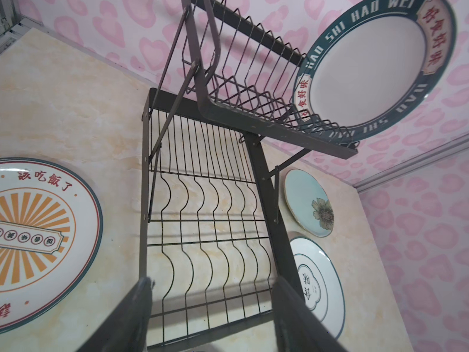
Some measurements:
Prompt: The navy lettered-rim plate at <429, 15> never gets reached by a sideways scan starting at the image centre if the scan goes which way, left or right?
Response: left

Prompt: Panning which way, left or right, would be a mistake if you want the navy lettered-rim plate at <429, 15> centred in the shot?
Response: left

